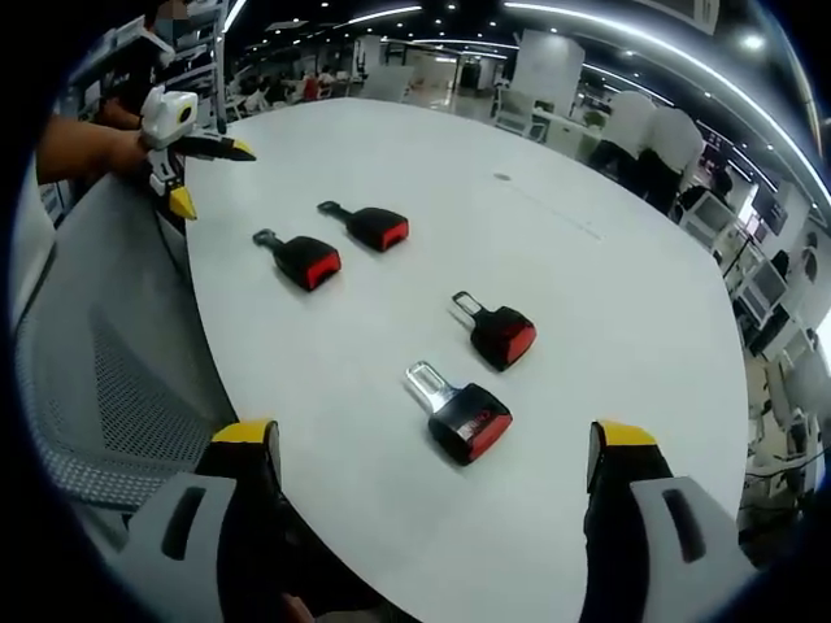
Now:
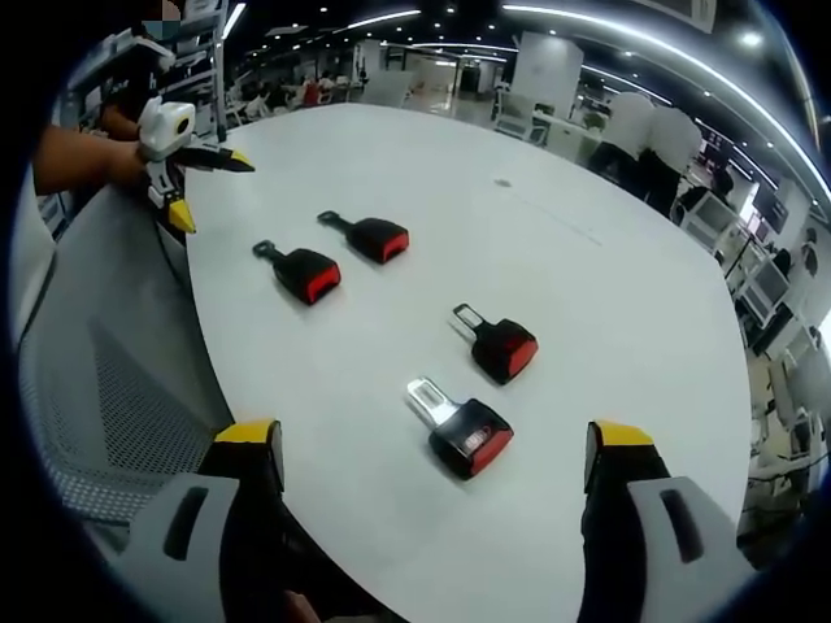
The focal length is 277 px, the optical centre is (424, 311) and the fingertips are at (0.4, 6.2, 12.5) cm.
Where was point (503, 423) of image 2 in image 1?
[502, 408]
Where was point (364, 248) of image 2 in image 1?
[363, 237]
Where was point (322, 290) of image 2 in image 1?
[322, 276]
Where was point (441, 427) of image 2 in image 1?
[439, 412]
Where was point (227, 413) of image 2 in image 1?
[227, 403]
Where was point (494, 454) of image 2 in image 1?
[493, 439]
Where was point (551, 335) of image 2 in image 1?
[549, 324]
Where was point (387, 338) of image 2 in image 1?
[386, 324]
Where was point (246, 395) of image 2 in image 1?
[245, 385]
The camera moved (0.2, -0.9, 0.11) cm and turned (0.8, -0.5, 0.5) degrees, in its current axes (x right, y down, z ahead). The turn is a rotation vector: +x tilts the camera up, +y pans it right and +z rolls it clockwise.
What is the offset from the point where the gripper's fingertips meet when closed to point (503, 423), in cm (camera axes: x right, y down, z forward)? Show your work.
Match in image 1: (502, 408)
Lens distortion: too large to triangulate
Estimated depth ≈ 19.2 cm
Right of the camera ≈ 6.0 cm
Down from the camera ≈ 8.6 cm
Offset = (right, down, depth) − fingertips = (6.0, 8.6, 19.2) − (0.4, 6.2, 12.5) = (5.6, 2.4, 6.7) cm
Between the fingers? no
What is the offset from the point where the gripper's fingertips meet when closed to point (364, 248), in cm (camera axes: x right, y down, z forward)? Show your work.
Match in image 1: (363, 237)
Lens distortion: small
With the camera's turn undone = (363, 237) rotated by (-0.8, 0.5, -0.5) degrees = (365, 242)
Parallax in y = 242 − 248 = -6 px, too small to triangulate
Estimated depth ≈ 33.5 cm
Right of the camera ≈ -7.5 cm
Down from the camera ≈ -7.9 cm
Offset = (right, down, depth) − fingertips = (-7.5, -7.9, 33.5) − (0.4, 6.2, 12.5) = (-7.9, -14.1, 21.0) cm
Between the fingers? no
